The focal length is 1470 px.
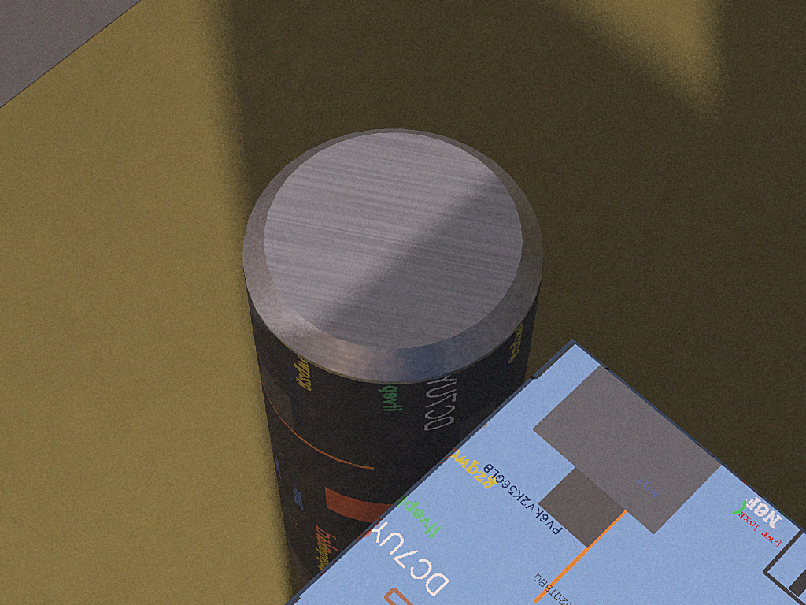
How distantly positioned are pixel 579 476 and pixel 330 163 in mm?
90

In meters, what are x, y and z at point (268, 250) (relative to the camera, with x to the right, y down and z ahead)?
(-0.023, -0.009, 0.255)

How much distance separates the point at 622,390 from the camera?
0.671ft

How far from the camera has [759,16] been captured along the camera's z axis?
460 millimetres

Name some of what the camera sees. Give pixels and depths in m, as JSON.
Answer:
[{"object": "can", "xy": [383, 320], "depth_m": 0.248}]

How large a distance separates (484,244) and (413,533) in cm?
7.5

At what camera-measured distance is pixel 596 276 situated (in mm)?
411

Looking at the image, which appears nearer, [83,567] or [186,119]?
[83,567]

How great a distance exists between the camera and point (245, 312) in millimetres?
404

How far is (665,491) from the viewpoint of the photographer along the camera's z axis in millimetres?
197

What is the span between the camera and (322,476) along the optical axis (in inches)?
11.34

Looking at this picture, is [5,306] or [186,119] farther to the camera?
[186,119]

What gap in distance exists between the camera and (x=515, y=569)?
0.191 metres

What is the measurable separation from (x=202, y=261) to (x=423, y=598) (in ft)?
0.774

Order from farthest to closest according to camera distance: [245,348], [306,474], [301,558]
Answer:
[245,348] > [301,558] > [306,474]

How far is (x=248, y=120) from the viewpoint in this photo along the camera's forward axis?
0.438 m

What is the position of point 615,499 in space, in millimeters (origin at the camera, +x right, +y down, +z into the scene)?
(28, 26, 196)

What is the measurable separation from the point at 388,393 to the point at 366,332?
1.2 cm
